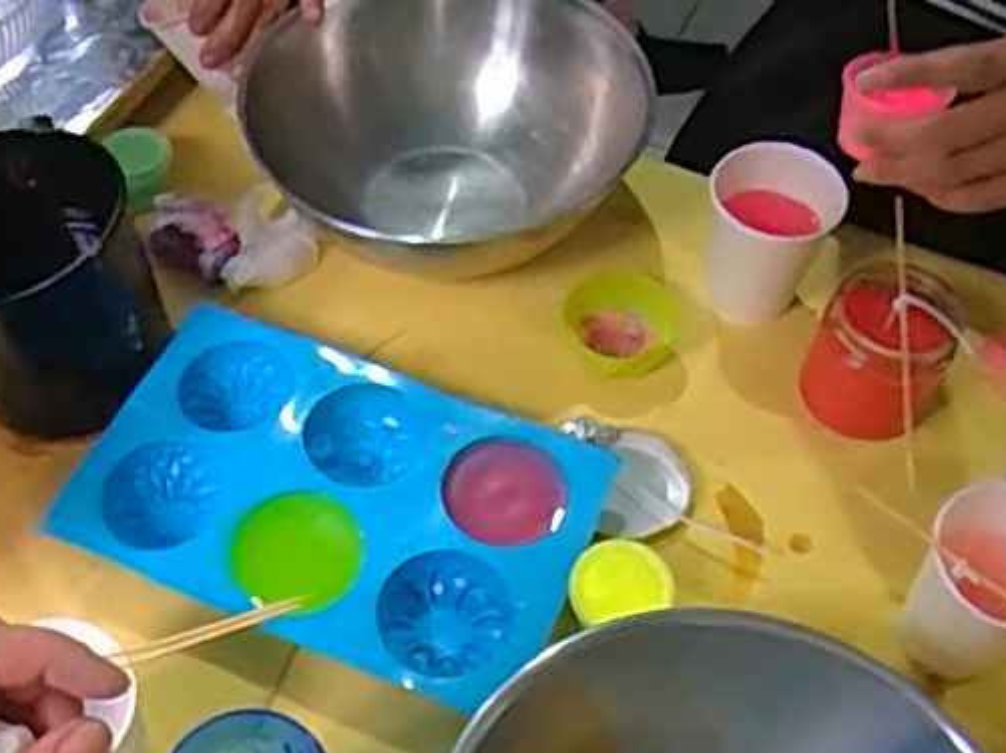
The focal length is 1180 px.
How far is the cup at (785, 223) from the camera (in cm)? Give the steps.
Endpoints: (763, 140), (763, 324)
Physical size: about 10.7 cm
Size in pixels = 324 - 140 = 184 px
Depth = focal length * physical size / size in pixels = 1180 * 10.7 / 184 = 68.6 cm
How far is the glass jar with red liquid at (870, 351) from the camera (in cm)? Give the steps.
Endpoints: (919, 267), (844, 436)
Physical size: about 10.0 cm
Size in pixels = sqrt((919 - 844)^2 + (436 - 267)^2) = 185 px
Depth = focal length * physical size / size in pixels = 1180 * 10.0 / 185 = 63.8 cm
